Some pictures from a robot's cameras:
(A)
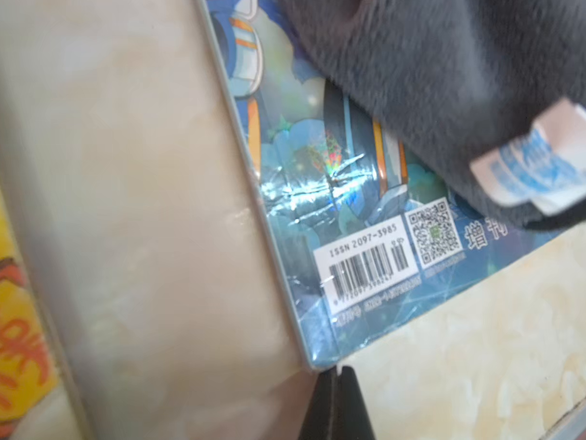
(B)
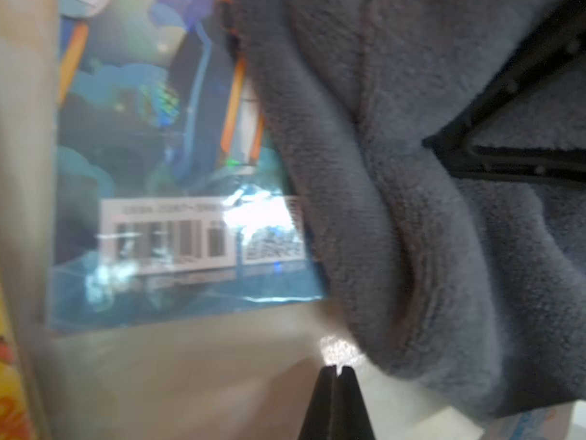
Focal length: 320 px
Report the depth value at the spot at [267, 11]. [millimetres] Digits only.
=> 88
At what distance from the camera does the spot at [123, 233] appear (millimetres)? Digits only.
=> 90
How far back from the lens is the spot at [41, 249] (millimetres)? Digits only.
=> 89
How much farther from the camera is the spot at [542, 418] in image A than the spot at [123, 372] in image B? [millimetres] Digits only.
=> 30
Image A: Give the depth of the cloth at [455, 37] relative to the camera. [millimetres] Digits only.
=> 83
